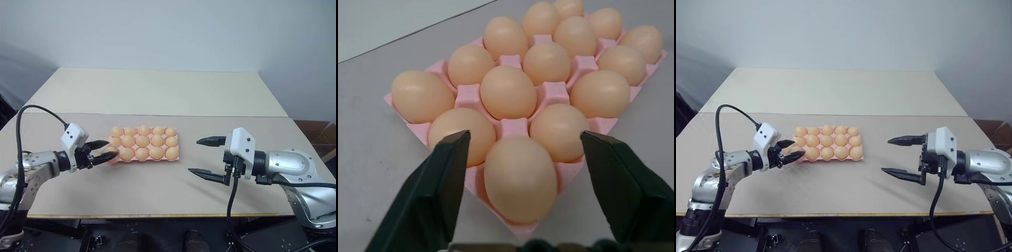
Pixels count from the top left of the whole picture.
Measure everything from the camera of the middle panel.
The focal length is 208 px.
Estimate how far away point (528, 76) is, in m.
0.158
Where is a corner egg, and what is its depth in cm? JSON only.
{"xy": [520, 178], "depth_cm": 9.6}
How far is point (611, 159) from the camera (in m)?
0.076
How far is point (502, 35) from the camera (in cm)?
17.3
